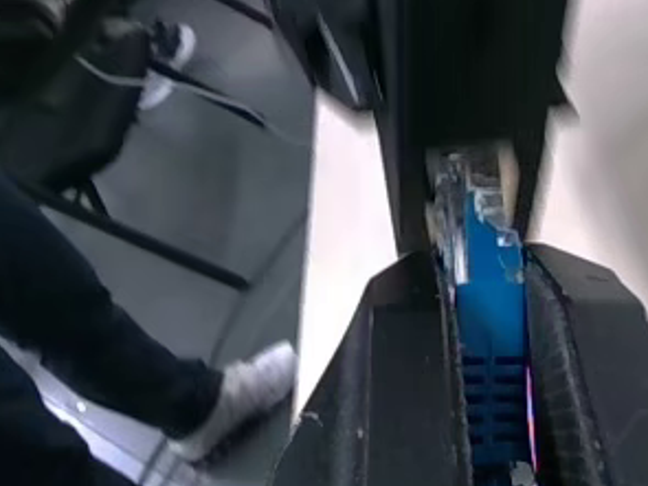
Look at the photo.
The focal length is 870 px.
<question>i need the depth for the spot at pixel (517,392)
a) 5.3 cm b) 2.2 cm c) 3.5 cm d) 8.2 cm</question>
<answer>d</answer>
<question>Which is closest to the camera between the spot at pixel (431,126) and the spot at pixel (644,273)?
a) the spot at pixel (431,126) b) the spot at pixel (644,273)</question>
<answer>a</answer>
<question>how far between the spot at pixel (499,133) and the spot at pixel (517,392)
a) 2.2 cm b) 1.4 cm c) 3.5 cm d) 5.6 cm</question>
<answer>c</answer>
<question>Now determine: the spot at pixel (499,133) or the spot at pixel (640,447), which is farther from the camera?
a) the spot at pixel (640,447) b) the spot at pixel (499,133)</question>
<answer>b</answer>
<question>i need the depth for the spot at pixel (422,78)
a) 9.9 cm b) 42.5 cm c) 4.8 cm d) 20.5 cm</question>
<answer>a</answer>
